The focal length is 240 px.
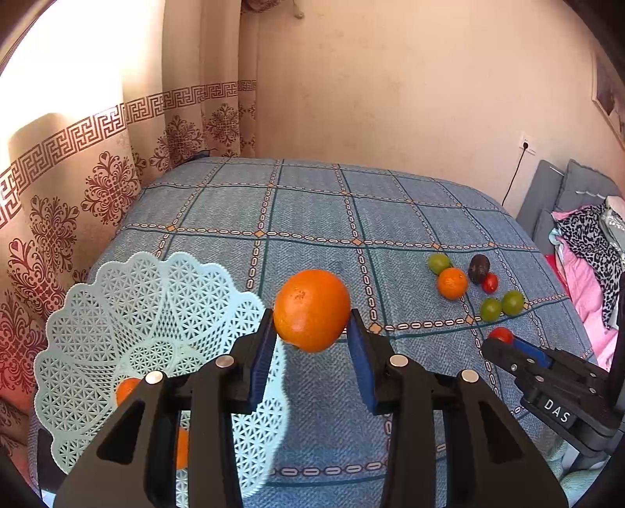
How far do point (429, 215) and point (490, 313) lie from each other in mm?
218

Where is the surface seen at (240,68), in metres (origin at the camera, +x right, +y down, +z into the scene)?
(-0.291, -0.785, 0.756)

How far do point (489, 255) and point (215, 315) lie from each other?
0.399 metres

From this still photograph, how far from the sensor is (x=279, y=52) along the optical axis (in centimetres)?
76.7

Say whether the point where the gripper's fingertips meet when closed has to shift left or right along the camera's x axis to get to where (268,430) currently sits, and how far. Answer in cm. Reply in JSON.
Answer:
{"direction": "left", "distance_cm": 2.5}

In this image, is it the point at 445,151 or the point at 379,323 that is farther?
the point at 445,151

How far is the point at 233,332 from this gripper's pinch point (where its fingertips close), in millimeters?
81

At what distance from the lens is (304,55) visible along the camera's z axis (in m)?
0.781

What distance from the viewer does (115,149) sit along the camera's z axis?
10.62 inches

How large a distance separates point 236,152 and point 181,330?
0.700m

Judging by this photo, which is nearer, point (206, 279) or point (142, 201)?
point (206, 279)

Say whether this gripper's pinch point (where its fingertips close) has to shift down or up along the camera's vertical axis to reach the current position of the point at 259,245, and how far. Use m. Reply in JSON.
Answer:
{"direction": "up", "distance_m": 0.047}

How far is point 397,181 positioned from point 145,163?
0.554 meters

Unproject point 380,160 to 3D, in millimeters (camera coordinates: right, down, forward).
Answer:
(349, -474, 1095)

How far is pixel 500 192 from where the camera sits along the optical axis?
110.5 cm

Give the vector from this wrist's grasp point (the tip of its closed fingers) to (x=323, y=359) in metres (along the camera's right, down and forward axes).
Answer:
(0.012, 0.055, 0.065)

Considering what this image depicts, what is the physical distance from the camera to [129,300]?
0.177 metres

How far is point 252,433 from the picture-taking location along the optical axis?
12.2 cm

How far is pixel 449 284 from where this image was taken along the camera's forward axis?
24.2 centimetres

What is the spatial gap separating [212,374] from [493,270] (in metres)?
0.390

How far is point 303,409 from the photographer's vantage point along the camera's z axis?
0.160 meters

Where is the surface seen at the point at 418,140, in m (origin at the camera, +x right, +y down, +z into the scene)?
(0.534, -0.571, 1.005)

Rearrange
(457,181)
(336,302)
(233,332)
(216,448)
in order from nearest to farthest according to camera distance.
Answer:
(216,448)
(336,302)
(233,332)
(457,181)

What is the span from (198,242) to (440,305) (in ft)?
0.996

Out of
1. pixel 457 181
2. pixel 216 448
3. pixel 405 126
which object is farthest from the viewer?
pixel 457 181

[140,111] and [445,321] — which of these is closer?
[445,321]

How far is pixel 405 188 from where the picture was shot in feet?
1.536
